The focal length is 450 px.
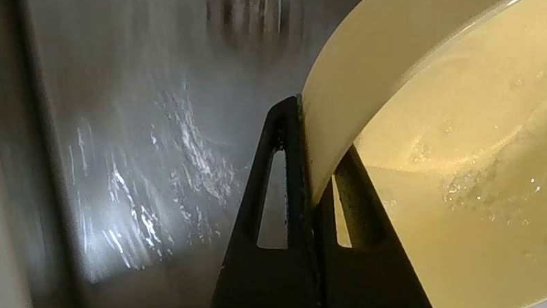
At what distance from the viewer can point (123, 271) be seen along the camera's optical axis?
0.448 meters

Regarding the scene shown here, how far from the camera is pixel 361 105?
91 mm

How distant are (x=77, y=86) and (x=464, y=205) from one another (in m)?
0.382

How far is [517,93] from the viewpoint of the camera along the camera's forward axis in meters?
0.161

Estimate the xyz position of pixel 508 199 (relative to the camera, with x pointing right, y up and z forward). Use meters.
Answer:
(0.086, -0.016, 0.168)

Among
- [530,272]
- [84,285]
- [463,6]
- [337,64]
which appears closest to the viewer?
[463,6]

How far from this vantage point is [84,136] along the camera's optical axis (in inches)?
17.28

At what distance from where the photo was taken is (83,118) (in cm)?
43.8

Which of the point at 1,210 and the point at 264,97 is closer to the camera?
the point at 1,210

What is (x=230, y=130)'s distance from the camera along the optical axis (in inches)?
19.82

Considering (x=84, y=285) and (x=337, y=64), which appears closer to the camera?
(x=337, y=64)

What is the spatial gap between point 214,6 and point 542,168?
1.319 ft

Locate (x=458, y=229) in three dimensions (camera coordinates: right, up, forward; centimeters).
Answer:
(6.8, -2.7, 16.9)

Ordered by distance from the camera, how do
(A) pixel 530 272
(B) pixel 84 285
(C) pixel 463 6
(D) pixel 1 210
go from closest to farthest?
(C) pixel 463 6, (A) pixel 530 272, (D) pixel 1 210, (B) pixel 84 285

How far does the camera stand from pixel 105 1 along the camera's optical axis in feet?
1.441

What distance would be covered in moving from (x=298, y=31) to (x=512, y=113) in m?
0.402

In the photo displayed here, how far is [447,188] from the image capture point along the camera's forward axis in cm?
17.6

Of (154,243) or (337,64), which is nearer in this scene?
(337,64)

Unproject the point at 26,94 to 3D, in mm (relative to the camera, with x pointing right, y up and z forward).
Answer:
(-233, 56, 416)

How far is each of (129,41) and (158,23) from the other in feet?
0.120

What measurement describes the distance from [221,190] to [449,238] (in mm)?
351

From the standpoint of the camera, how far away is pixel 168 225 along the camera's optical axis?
1.548 ft

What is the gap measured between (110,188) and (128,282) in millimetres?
95
